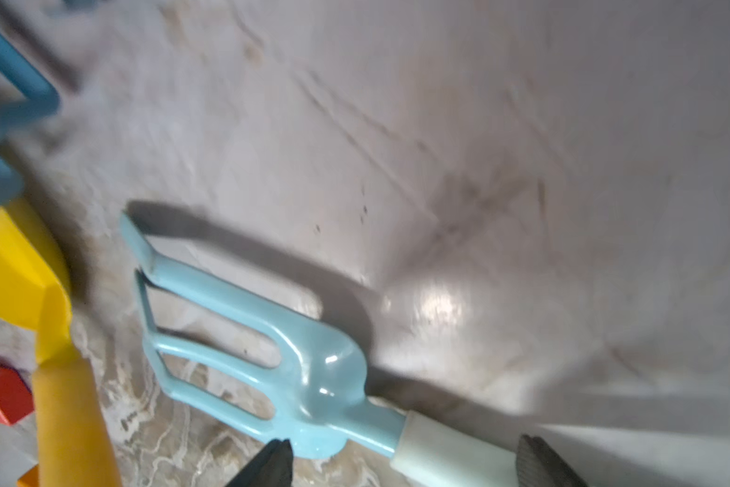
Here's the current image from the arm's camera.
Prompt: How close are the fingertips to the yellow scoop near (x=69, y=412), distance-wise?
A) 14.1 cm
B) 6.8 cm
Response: A

